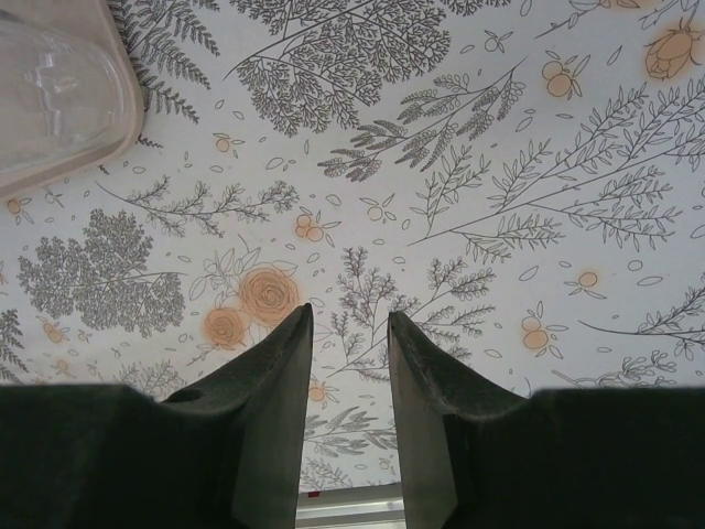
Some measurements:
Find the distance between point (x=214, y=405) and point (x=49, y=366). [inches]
about 13.4 inches
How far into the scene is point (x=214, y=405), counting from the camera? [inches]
about 2.7 inches
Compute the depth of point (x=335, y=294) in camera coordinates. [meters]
about 0.257 meters
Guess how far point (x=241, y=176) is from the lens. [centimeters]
about 24.7 centimeters
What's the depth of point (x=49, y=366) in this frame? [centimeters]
about 32.8 centimeters
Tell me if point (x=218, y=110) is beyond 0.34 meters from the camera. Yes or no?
no
